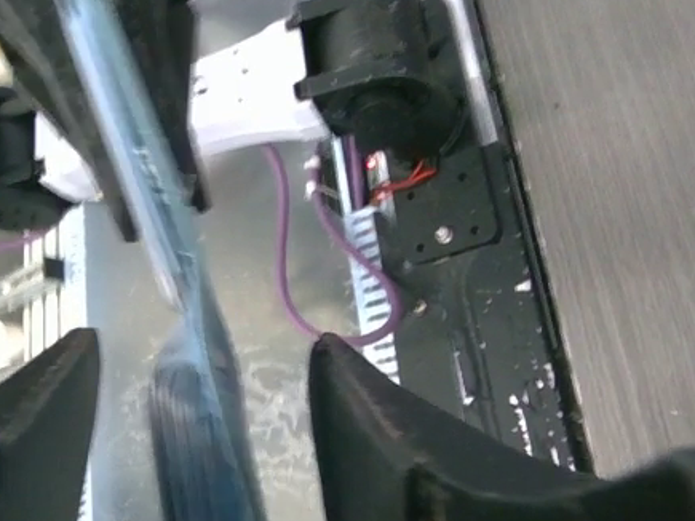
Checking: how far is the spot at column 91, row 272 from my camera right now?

I'd estimate 728 millimeters.

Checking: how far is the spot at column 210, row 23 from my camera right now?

I'd estimate 693 millimeters.

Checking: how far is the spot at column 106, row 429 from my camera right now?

I'd estimate 670 millimeters.

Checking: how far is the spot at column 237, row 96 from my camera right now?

I'd estimate 412 millimeters.

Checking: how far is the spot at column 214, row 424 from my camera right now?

I'd estimate 102 millimeters.

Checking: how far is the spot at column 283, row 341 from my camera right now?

I'd estimate 563 millimeters.

